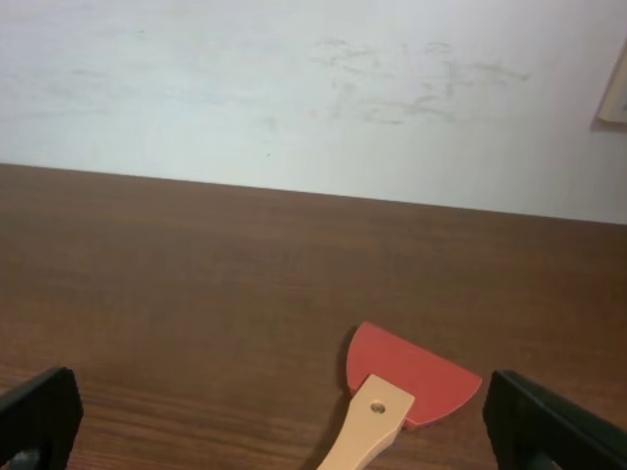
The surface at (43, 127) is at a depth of 602 mm.
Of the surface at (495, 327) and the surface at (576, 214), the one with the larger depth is the surface at (576, 214).
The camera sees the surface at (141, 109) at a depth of 585 mm.
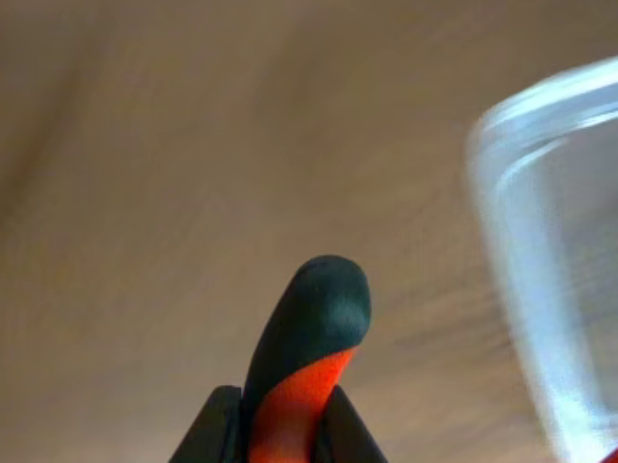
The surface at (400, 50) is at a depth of 312 mm.
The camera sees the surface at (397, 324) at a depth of 314 mm.
